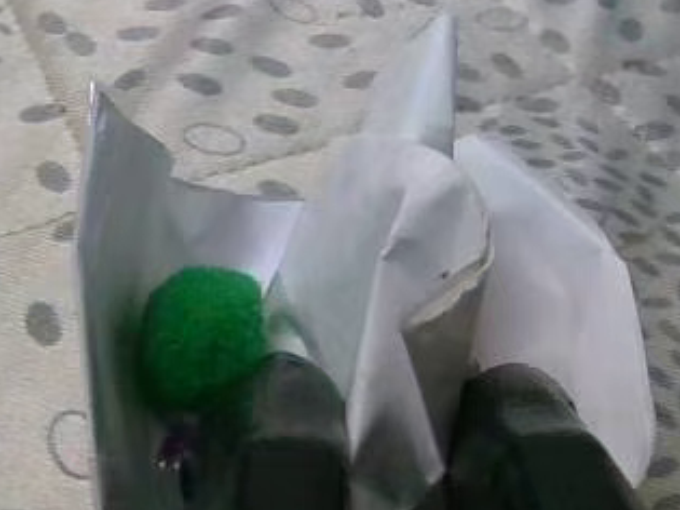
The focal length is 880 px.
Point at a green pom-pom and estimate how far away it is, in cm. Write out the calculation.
Pixel: (204, 318)
Edges: (201, 269), (201, 409)
Apparent size = 409 - 269 = 140 px
Physical size ≈ 1.8 cm
Depth = focal length × physical size / apparent size = 880 × 1.8 / 140 = 11.3 cm
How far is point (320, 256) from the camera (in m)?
0.109
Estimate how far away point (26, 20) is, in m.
0.191
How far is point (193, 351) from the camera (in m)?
0.108
